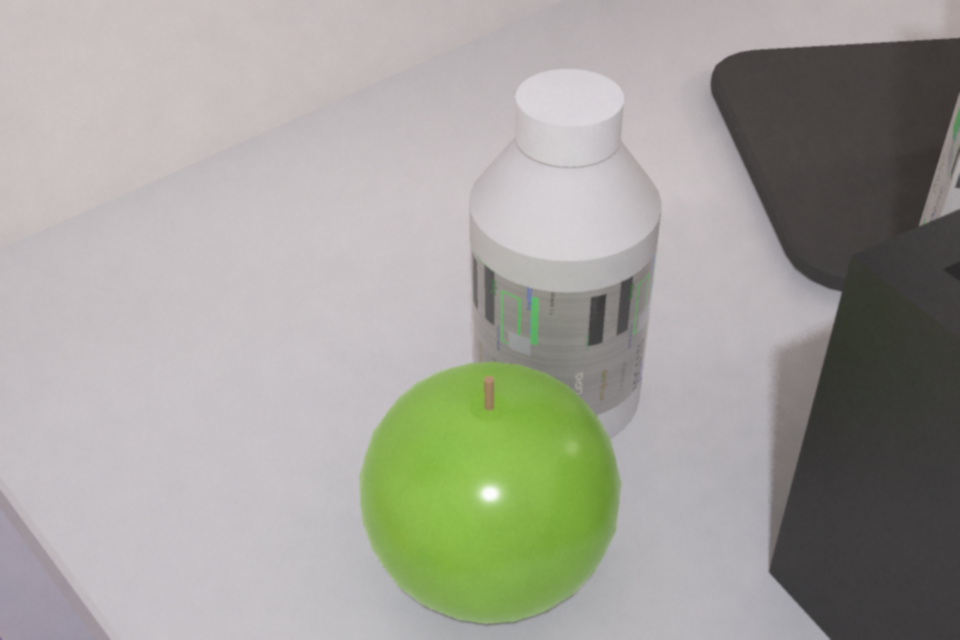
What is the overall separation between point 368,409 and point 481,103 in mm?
197

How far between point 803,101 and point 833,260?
11.2 cm

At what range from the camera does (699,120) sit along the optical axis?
0.522 meters

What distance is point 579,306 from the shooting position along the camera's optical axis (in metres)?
0.335

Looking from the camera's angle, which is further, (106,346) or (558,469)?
(106,346)

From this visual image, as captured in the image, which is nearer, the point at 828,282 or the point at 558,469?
the point at 558,469

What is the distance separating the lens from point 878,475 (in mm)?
280

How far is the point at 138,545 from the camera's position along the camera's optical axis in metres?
0.351

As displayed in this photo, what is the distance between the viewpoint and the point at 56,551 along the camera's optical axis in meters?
0.350

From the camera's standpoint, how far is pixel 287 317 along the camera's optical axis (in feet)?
1.401

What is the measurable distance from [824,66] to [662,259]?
0.511ft

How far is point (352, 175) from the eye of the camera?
1.619 feet

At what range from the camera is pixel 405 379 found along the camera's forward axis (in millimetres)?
403

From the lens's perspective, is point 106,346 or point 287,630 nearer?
point 287,630

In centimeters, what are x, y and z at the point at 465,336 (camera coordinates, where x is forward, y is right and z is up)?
(41.8, -0.5, -0.6)

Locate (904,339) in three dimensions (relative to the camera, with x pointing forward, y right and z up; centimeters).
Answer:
(25.5, 9.3, -0.4)

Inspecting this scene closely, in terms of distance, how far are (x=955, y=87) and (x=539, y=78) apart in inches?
10.97
